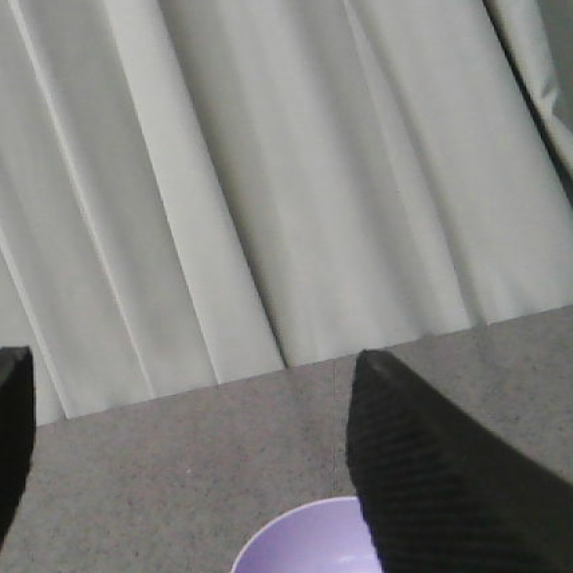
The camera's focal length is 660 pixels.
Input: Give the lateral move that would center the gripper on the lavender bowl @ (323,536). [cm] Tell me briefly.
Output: 9.2 centimeters to the right, roughly.
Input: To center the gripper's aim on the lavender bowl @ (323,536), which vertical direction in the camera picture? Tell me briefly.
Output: Looks like down.
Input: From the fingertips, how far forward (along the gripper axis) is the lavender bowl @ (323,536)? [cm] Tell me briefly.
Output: 25.6 centimeters from the fingertips.
